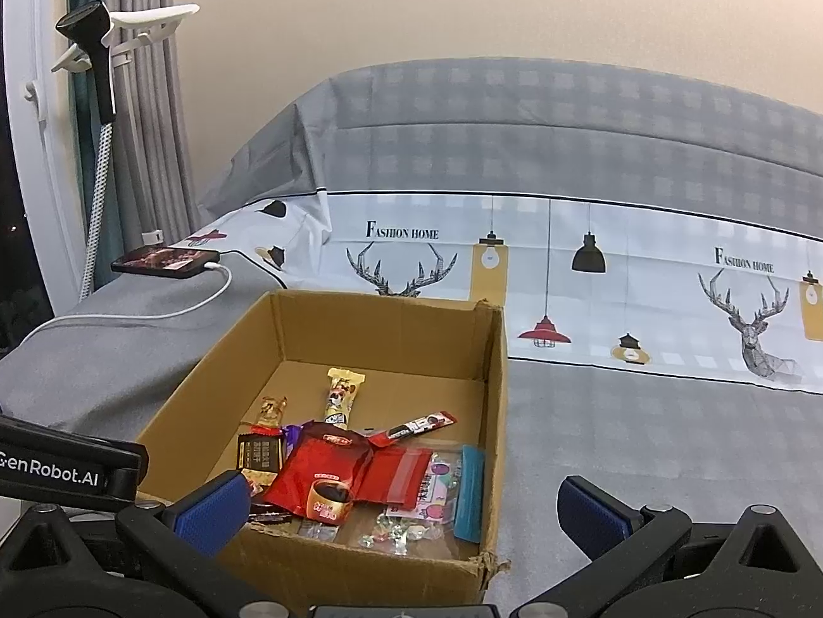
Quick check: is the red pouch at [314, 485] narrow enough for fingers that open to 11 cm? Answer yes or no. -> yes
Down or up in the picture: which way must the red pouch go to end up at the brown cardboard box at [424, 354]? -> up
